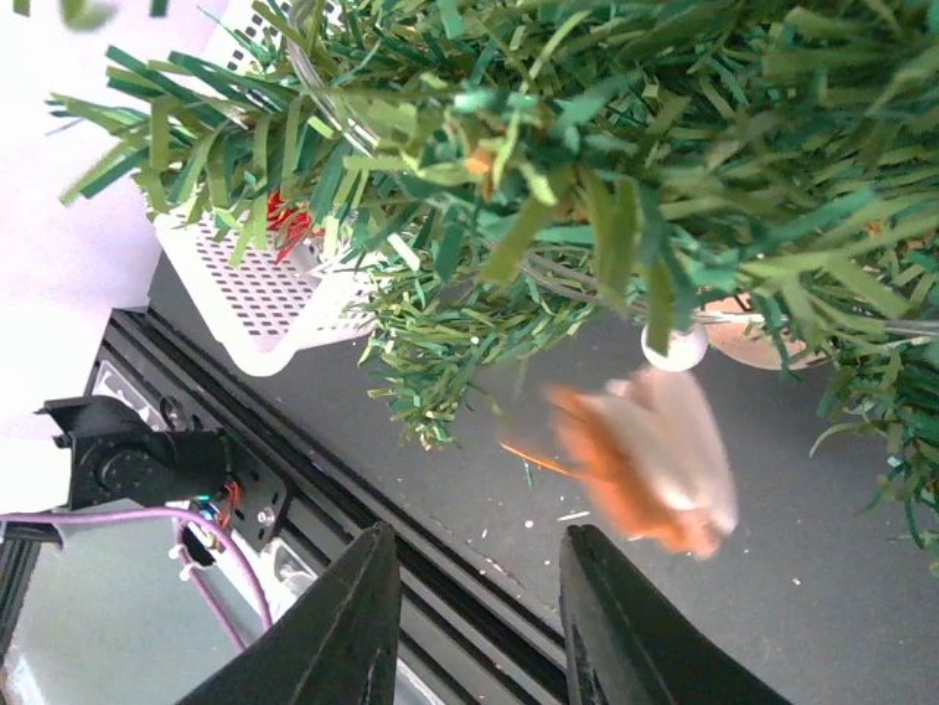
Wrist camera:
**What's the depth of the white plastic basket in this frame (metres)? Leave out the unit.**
0.429

